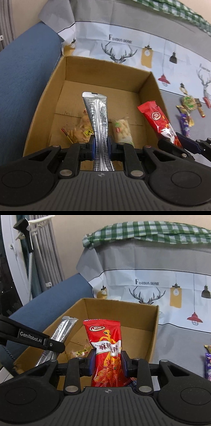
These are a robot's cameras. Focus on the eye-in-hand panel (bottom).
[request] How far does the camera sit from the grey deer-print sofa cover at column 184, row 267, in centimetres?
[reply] Approximately 47.4 centimetres.
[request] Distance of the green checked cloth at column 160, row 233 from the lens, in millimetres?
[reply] Approximately 451 millimetres.
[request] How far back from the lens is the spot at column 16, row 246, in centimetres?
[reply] Maybe 68.9 centimetres.
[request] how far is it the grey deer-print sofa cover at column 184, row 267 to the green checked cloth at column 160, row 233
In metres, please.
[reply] It's about 0.201 metres.
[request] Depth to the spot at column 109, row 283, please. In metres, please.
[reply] The camera is 0.641 metres from the spot at column 109, row 283.
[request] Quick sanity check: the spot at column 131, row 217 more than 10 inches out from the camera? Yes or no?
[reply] yes
